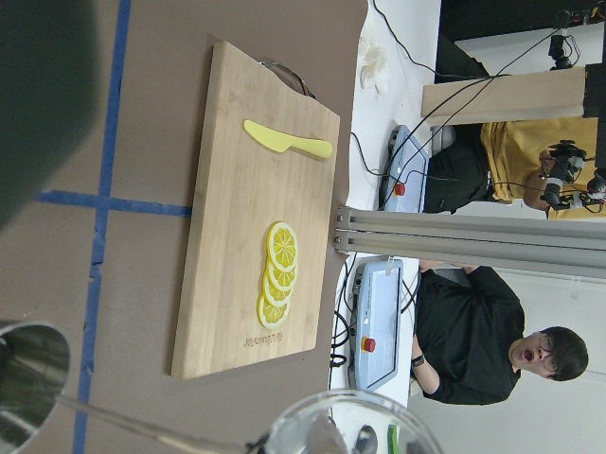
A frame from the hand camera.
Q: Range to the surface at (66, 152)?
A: Approximately 323 millimeters
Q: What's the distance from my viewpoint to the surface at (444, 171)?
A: Approximately 1462 millimeters
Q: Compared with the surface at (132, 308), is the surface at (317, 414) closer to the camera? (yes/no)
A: Yes
